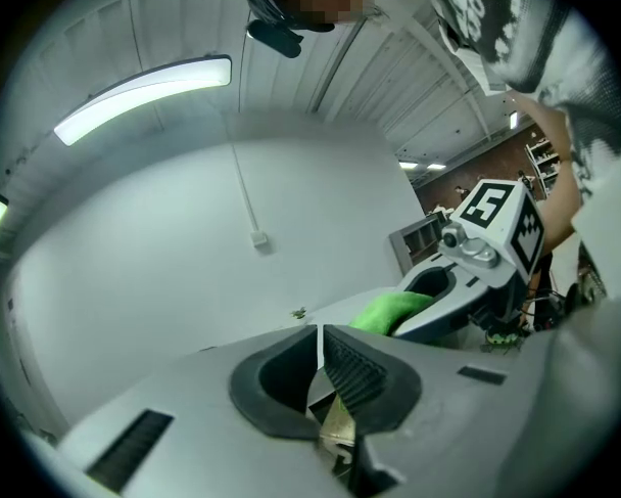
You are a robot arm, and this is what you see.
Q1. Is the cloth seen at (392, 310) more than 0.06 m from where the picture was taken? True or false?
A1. True

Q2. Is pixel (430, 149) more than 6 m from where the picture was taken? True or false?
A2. False

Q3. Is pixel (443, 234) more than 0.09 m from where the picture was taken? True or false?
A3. True

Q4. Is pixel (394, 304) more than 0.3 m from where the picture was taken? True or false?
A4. False

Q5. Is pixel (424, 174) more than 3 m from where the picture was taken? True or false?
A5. True

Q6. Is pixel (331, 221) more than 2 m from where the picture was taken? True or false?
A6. False

